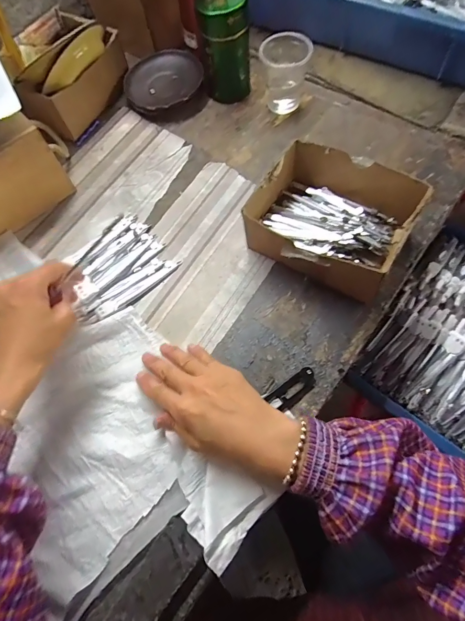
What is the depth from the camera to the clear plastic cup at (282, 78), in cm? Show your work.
Edge pixels: (293, 31), (272, 112)
Real span parallel to the image plane ≈ 11.4 cm
Apparent span = √((293 - 272)² + (112 - 31)²) = 84 px
Focal length ≈ 360 px
Depth = focal length · real span / apparent span = 360 · 11.4 / 84 = 48.9 cm
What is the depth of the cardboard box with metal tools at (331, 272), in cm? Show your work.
Edge pixels: (263, 181), (402, 247)
Real span parallel to the image plane ≈ 17.4 cm
Apparent span = √((402 - 263)² + (247 - 181)²) = 154 px
Depth = focal length · real span / apparent span = 360 · 17.4 / 154 = 40.7 cm
